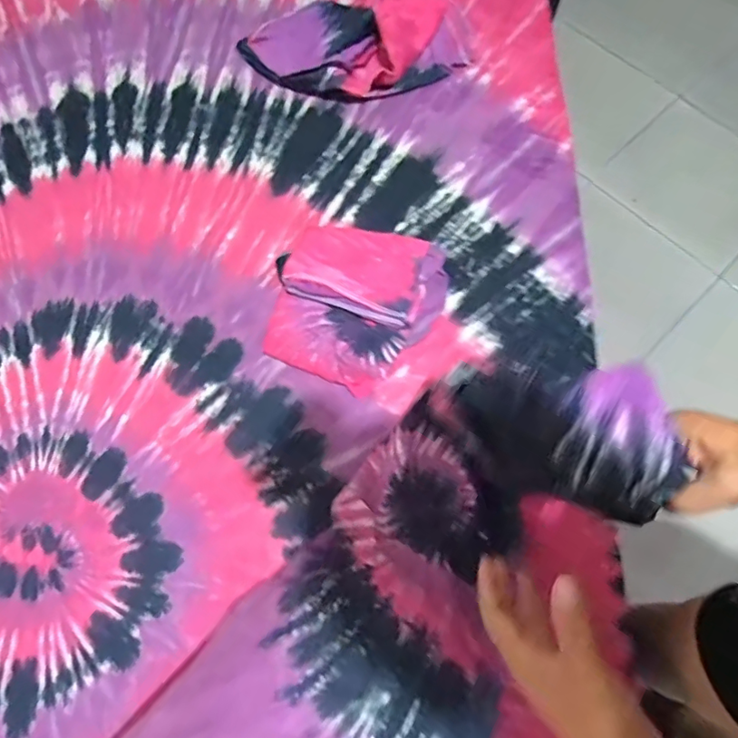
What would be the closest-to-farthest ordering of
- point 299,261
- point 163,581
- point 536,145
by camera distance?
point 163,581 < point 299,261 < point 536,145

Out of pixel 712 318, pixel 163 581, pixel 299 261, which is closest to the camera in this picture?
pixel 163 581

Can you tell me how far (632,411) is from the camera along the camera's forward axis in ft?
1.178

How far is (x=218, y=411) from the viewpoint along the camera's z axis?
68.6cm

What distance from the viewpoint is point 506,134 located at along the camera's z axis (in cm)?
82.5

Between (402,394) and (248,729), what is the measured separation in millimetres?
390

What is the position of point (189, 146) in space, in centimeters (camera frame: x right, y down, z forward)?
(-28.3, -35.0, 83.4)

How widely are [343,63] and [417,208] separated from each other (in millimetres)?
258

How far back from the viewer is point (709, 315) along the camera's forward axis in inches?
54.14

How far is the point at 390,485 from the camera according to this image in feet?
1.947

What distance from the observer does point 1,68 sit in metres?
0.897

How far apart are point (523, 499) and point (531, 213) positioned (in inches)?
16.51

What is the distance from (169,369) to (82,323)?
0.494ft

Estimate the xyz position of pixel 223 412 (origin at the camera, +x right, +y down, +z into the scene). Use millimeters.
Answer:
(-188, 57, 685)

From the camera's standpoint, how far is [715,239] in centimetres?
162.3

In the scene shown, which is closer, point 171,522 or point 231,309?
point 171,522

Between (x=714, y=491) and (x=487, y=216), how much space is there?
51.6 cm

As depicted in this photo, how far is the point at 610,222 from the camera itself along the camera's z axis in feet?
4.639

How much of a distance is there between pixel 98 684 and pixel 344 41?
922 mm

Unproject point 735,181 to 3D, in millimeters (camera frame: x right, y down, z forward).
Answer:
(1056, -539, 1526)

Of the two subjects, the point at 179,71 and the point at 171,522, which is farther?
the point at 179,71

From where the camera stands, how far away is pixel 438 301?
28.09 inches

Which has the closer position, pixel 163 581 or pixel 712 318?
pixel 163 581
